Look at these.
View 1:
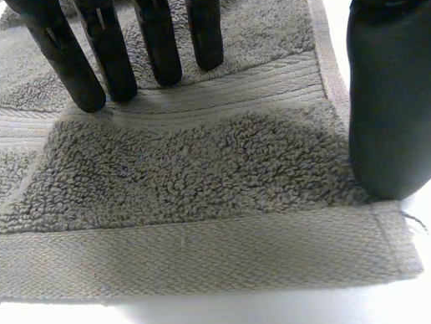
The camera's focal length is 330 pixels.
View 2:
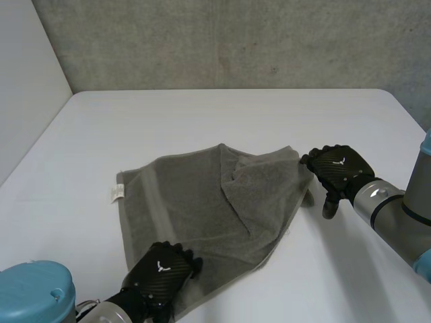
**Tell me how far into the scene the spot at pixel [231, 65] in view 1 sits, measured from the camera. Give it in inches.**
6.6 inches

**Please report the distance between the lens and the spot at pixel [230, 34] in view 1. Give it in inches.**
7.4 inches

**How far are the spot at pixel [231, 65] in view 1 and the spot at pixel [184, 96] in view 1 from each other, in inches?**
1.2 inches

